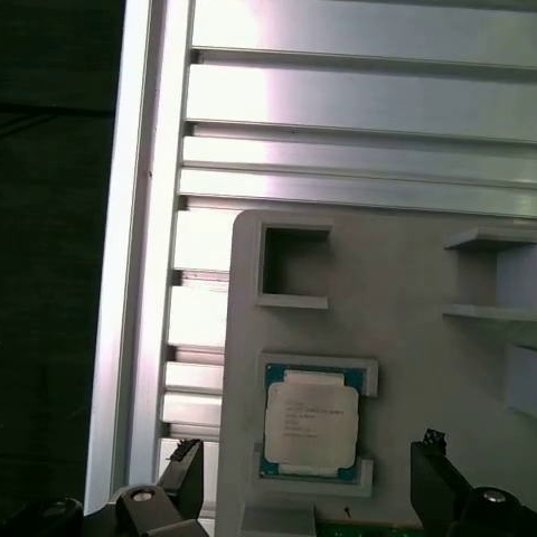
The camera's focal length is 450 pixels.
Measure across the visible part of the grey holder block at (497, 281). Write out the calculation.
Physical size ≈ 3.8 cm
Opposite edges: (496, 317), (499, 228)
Apparent size = √((499 - 496)² + (317 - 228)²) = 89 px
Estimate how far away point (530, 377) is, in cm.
20.1
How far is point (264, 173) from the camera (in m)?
0.235
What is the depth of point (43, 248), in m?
1.086
